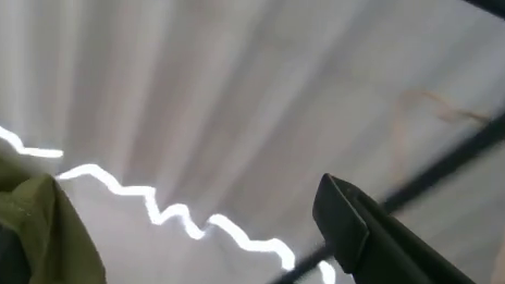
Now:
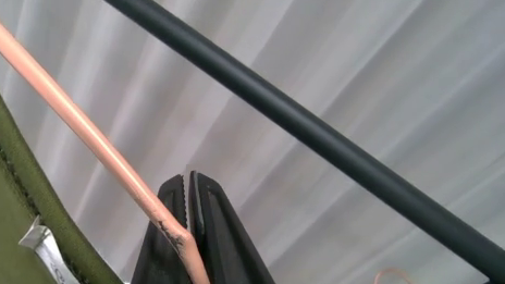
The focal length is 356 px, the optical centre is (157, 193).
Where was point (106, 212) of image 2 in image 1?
[90, 119]
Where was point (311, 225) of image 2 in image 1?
[312, 71]
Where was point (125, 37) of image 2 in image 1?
out of view
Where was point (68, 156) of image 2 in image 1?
[28, 68]
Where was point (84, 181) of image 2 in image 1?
[56, 91]
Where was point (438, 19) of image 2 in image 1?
out of view
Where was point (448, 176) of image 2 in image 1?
out of view
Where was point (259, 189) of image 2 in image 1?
[247, 45]
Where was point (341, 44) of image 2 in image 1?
out of view
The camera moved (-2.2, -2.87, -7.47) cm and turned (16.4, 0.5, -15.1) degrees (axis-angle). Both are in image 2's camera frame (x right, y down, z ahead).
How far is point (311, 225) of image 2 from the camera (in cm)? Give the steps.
In image 1: (312, 71)
Lens distortion: small
With the camera's turn undone = (312, 71) rotated by (-16.4, -0.5, 15.1) degrees = (315, 218)
Parallax in y = 218 - 225 = -7 px, too small to triangulate
Estimated depth ≈ 99.8 cm
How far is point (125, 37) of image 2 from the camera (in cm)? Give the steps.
In image 1: out of view, so can't triangulate
Estimated depth ≈ 96.9 cm
